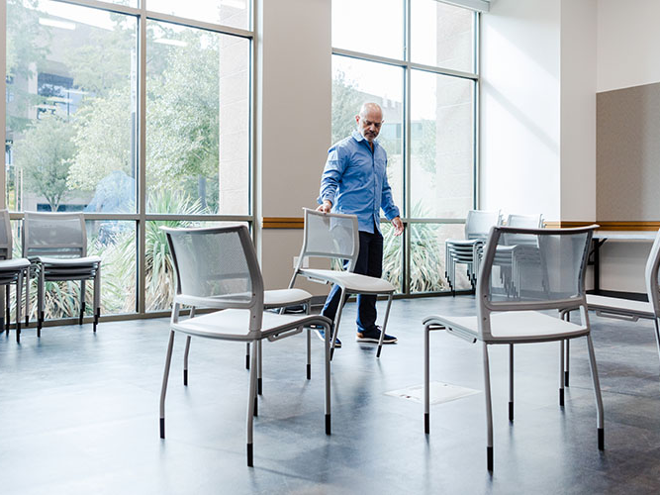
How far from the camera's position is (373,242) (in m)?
4.50

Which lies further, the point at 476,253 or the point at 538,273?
the point at 476,253

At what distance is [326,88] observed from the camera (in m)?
6.78

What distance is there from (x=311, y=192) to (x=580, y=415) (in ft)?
14.1

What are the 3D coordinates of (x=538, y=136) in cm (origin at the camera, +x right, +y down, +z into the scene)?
(247, -132, 765)

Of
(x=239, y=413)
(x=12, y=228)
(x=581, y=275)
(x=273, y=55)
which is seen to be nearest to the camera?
(x=581, y=275)

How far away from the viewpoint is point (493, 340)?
7.33 feet

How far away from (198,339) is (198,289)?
2.47 meters

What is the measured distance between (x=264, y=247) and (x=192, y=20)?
225 centimetres

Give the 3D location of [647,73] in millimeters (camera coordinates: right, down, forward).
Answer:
(3558, -1945, 7194)

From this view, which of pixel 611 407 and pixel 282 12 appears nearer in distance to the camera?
pixel 611 407

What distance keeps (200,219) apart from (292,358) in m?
2.59

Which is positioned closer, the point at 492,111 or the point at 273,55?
the point at 273,55

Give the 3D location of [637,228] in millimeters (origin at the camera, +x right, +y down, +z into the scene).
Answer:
(3489, -219, 7287)

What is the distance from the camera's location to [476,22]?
27.4 ft

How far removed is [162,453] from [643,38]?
709cm

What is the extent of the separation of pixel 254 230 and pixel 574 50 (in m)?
4.27

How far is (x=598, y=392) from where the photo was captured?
239 centimetres

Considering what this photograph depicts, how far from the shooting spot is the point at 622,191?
24.5 ft

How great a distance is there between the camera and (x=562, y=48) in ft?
24.2

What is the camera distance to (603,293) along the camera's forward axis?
768cm

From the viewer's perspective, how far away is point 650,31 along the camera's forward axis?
7.17m

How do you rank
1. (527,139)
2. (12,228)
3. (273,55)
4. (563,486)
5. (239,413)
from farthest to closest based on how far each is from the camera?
(527,139) > (273,55) > (12,228) > (239,413) > (563,486)
